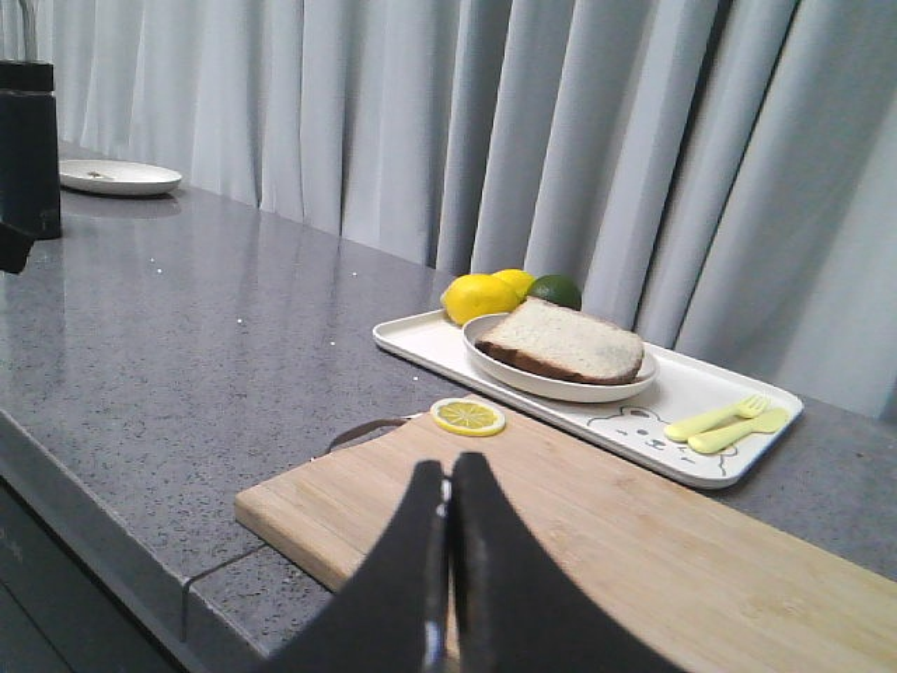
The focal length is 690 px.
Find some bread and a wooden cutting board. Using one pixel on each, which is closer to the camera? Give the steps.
Bread: pixel (547, 340), depth ≈ 64.6 cm
Wooden cutting board: pixel (726, 595), depth ≈ 37.4 cm
Comparison: 37.4 < 64.6
Closer to the camera: wooden cutting board
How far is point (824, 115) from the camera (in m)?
0.719
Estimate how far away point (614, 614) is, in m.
0.348
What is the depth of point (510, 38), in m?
0.916
